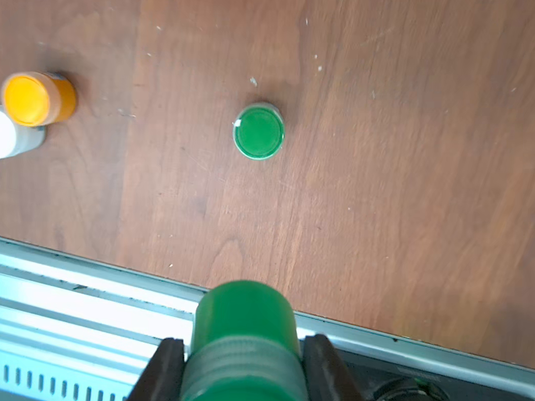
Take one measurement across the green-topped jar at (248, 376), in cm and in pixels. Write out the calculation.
Actual size ≈ 2.6 cm
Endpoints: (183, 376), (304, 376)
Size in the image = 304 − 183 = 121 px
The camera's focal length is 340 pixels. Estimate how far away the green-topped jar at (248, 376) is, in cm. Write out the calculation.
Depth = focal length × actual size ÷ size in the image = 340 × 2.6 ÷ 121 = 7.3 cm
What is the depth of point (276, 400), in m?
0.067
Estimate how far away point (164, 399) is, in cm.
6.7
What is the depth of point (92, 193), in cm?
27.2
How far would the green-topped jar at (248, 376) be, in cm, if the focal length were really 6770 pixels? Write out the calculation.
Depth = focal length × actual size ÷ size in the image = 6770 × 2.6 ÷ 121 = 145.5 cm
